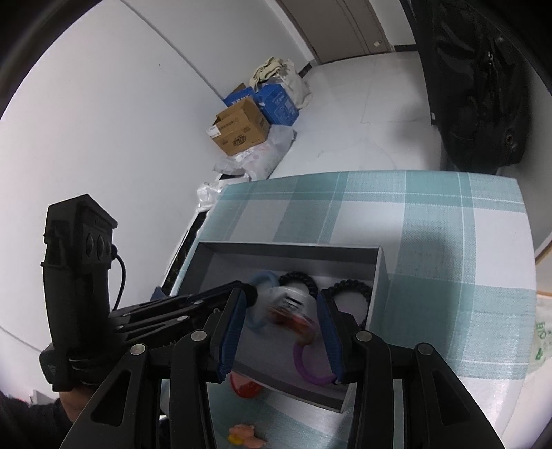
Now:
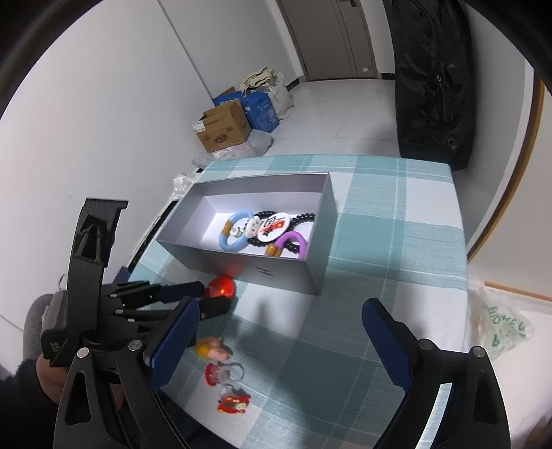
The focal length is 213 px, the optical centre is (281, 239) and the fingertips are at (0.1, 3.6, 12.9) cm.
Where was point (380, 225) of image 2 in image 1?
[444, 293]
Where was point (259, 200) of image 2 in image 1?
[286, 260]
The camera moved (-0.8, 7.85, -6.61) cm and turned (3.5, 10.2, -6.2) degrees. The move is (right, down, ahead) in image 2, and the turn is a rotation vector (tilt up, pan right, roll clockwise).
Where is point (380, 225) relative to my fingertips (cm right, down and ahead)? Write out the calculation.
Same point in image 1: (444, 293)
Lens distortion: too large to triangulate
Depth by eye ≈ 21.0 cm
Right of the camera ≈ 10.5 cm
Down from the camera ≈ -1.5 cm
From the fingertips = (right, down, depth) − fingertips = (10.5, -1.5, 21.0) − (0.1, 3.6, 12.9) = (10.4, -5.1, 8.1) cm
If I closed now, would that point be between the fingertips? no
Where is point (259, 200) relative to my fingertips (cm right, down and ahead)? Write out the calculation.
Same point in image 1: (286, 260)
Lens distortion: small
Without the rotation = (286, 260) rotated by (-3.5, -10.2, 6.2) degrees = (245, 272)
Parallax in y = 272 − 200 = 72 px
Pixels from centre = 272 − 239 = 33 px
Depth = (focal length × move down − pixels from centre × move ahead) / parallax = (213 × 7.85 − 33 × (-6.61)) / 72 = (1672.05 − (-218.13)) / 72 = 1890.18 / 72 = 26.3 cm
Right of the camera = (x − centre x) × depth / focal length = (259 − 281) × 26.3 / 213 = -2.7 cm
Down from the camera = (y − centre y) × depth / focal length = (200 − 239) × 26.3 / 213 = -4.8 cm
From the fingertips = (right, down, depth) − fingertips = (-2.7, -4.8, 26.3) − (0.1, 3.6, 12.9) = (-2.8, -8.4, 13.4) cm
If I closed now, would that point be between the fingertips? no
